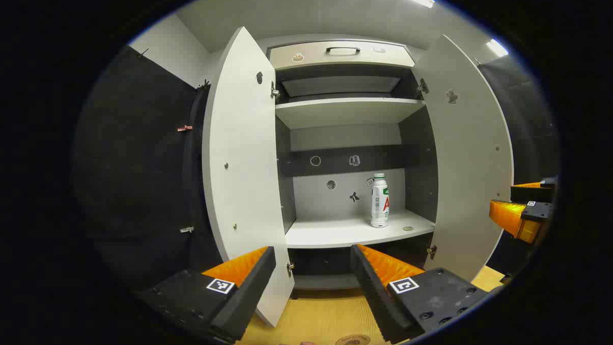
distance camera to the bottle seen at (380,200) (millimeters) ... 485
the bottle seen at (380,200) → the cabinet seen at (344,138) length (millimeters) ... 340
point (185,151) rearward offset from the cabinet seen at (344,138) (millimeters) ... 153
point (244,126) depth estimate (millimeters) ... 267
nearest pick (point (243,190), point (397,227)) ... point (243,190)
deeper of point (342,233) and point (213,230) ... point (342,233)
point-to-point distance point (185,151)–point (244,126) (millimeters) ... 873
point (381,60) distance from viewpoint (millimeters) ... 371
